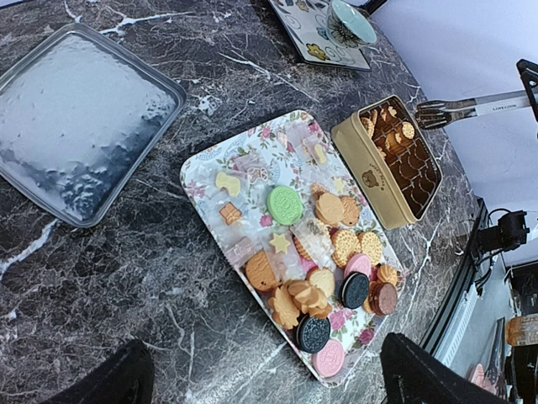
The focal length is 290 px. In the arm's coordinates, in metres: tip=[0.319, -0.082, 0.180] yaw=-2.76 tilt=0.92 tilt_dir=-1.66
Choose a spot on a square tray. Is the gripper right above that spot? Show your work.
Square tray: pixel (85, 108)
Going straight down, the gripper lands at: (169, 326)
Offset right in the image ≈ -0.111 m
Offset up in the image ≈ 0.191 m
Image right, in the arm's axes = (cos(yaw), sin(yaw)) = (cos(-2.76), sin(-2.76)) = (-0.928, -0.372)
Image up, in the arm's axes = (-sin(yaw), cos(yaw)) = (0.372, -0.928)
Move = offset right · image right + offset up · image up = -0.111 · (-0.928, -0.372) + 0.191 · (0.372, -0.928) = (0.174, -0.136) m
Target = tip + move = (0.319, -0.082) + (0.174, -0.136) = (0.493, -0.218) m
Length of the move = √(0.174² + (-0.136)²) = 0.221 m
Lined up (within 0.02 m)? 0.221 ≥ 0.02, so no
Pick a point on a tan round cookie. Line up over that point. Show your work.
Tan round cookie: pixel (371, 243)
Going straight down, the gripper lands at: (169, 326)
Offset right in the image ≈ 0.251 m
Offset up in the image ≈ 0.097 m
Image right, in the arm's axes = (cos(yaw), sin(yaw)) = (cos(-2.76), sin(-2.76)) = (-0.928, -0.372)
Image up, in the arm's axes = (-sin(yaw), cos(yaw)) = (0.372, -0.928)
Move = offset right · image right + offset up · image up = 0.251 · (-0.928, -0.372) + 0.097 · (0.372, -0.928) = (-0.197, -0.183) m
Target = tip + move = (0.319, -0.082) + (-0.197, -0.183) = (0.122, -0.265) m
Length of the move = √((-0.197)² + (-0.183)²) = 0.269 m
Already lined up (within 0.02 m)? 0.269 ≥ 0.02, so no
